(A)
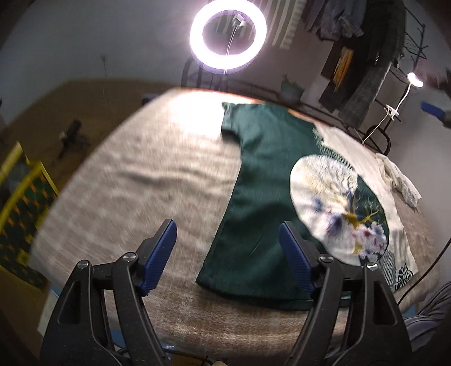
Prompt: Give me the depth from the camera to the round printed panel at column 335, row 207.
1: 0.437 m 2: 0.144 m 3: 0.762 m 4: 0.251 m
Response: 4

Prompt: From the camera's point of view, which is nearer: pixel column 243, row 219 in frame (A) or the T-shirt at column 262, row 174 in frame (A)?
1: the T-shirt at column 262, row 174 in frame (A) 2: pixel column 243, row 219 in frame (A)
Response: 2

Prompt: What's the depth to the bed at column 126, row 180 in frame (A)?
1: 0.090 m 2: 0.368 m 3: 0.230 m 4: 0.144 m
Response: 3

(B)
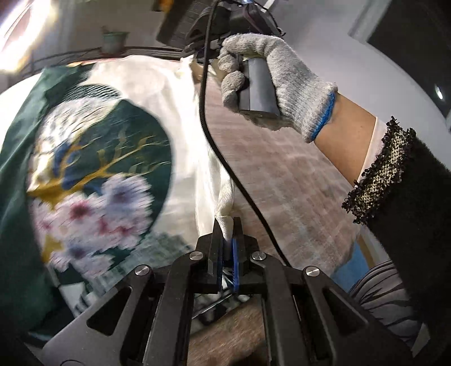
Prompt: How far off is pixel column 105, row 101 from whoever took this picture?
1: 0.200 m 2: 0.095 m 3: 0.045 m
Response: 1

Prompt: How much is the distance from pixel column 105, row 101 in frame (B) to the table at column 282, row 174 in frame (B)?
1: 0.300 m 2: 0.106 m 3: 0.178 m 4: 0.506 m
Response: 1

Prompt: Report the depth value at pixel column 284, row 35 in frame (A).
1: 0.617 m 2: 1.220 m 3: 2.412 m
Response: 1

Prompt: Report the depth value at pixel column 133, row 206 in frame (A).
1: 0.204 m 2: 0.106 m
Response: 1

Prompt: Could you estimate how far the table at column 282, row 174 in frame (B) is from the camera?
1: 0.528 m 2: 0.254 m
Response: 2

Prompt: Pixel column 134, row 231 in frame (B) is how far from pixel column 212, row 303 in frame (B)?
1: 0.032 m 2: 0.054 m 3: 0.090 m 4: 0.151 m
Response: 3

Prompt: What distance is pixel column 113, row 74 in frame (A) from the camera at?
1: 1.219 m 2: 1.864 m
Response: 1

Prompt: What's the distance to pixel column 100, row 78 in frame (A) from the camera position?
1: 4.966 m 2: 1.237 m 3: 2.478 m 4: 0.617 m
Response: 2

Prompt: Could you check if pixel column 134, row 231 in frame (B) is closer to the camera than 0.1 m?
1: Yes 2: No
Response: 2

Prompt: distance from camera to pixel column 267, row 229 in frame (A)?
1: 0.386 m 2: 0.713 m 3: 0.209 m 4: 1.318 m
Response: 3

